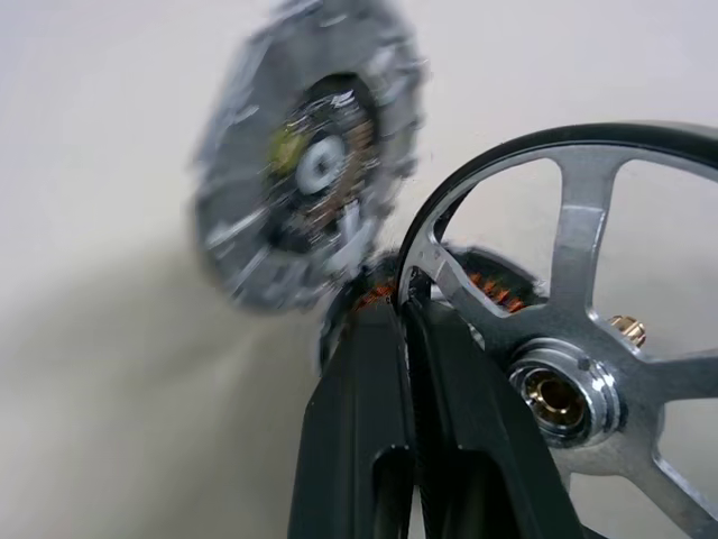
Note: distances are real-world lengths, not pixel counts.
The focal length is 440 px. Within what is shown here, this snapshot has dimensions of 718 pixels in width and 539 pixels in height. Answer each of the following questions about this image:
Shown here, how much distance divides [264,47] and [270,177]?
1.24 inches

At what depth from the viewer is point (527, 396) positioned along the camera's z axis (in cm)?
8.1

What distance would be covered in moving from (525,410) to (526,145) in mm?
43

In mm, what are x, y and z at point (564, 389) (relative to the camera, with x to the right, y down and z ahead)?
(36, 21, 78)

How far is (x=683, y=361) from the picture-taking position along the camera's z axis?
6.5cm

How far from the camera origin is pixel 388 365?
67 millimetres

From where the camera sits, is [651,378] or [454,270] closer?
[651,378]

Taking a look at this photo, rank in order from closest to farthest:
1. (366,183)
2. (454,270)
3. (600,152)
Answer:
1. (600,152)
2. (454,270)
3. (366,183)

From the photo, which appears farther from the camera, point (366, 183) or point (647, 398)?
point (366, 183)

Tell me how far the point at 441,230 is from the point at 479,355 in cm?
3.3

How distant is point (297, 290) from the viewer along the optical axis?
13.5 centimetres

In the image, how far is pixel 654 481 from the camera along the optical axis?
7.3 centimetres

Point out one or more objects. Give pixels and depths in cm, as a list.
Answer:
- spoked rotor (572, 338): 7.6 cm

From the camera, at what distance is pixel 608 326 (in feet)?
0.240

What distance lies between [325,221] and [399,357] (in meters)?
0.078

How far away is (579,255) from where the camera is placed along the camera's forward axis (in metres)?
0.073

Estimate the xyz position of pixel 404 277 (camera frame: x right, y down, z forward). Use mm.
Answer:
(10, 1, 98)

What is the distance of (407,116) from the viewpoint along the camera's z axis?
5.91 inches
